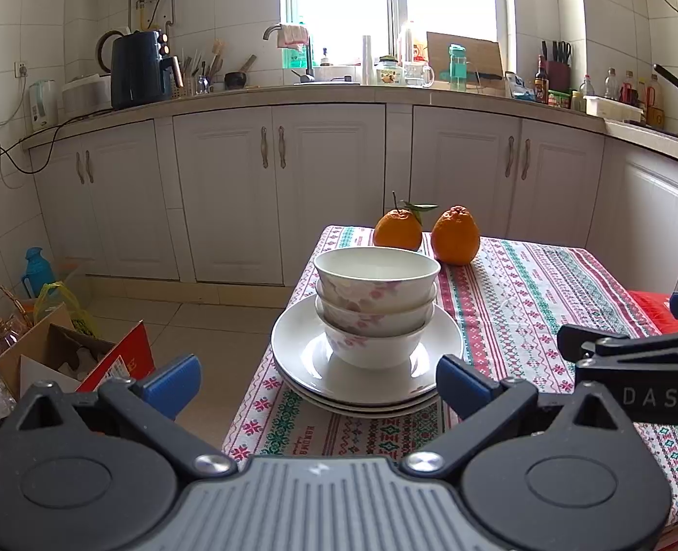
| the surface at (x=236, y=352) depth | 1.222 meters |
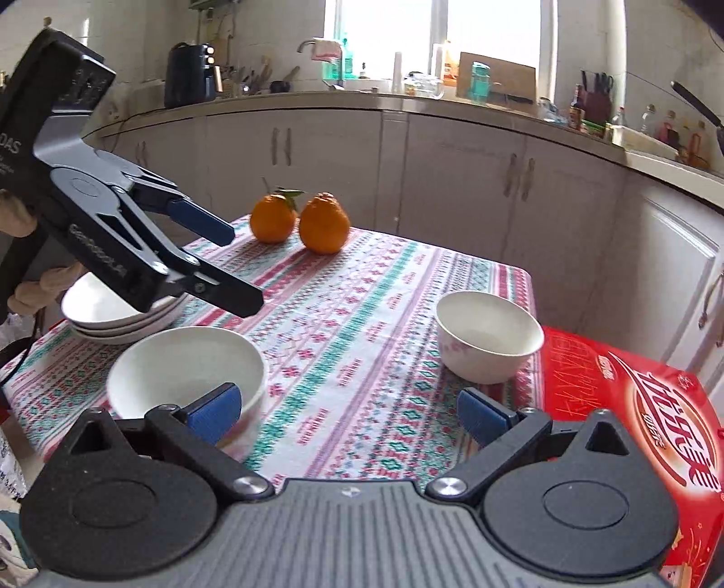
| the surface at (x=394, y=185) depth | 1.080 meters |
